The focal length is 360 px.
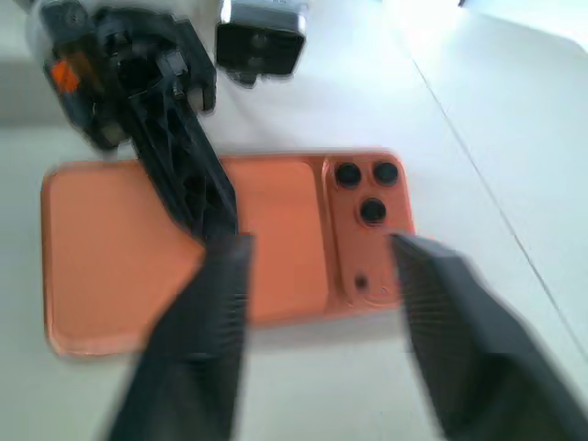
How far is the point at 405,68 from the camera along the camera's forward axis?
376 mm

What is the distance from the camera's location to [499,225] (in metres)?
0.263

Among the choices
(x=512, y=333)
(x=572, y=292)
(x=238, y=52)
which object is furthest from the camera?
(x=572, y=292)

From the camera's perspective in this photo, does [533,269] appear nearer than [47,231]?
No

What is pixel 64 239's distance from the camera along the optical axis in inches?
5.36

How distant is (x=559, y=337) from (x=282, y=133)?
21.8 centimetres

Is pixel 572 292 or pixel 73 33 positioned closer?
pixel 73 33

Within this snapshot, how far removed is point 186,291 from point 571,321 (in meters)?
0.257

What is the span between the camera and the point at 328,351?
17.0 centimetres

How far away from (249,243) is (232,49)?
0.379ft

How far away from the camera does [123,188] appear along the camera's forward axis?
0.485 feet

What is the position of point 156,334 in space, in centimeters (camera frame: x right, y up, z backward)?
(-2.3, -2.0, -6.4)

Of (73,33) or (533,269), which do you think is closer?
(73,33)

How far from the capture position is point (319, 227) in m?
0.177

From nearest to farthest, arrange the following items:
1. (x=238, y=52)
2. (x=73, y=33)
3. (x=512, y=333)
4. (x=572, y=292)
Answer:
(x=512, y=333), (x=73, y=33), (x=238, y=52), (x=572, y=292)

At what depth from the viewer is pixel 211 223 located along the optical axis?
0.145 m

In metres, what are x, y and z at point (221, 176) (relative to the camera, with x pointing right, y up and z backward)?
(-0.028, 0.018, -0.150)

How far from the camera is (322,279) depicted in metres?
0.170

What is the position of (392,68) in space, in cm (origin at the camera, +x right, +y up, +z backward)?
(10.6, 15.5, -36.9)

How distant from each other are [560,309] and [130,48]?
0.282 metres

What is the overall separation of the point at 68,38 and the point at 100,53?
11 mm

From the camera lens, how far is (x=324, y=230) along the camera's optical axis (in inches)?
6.99

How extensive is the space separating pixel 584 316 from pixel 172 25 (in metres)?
0.291
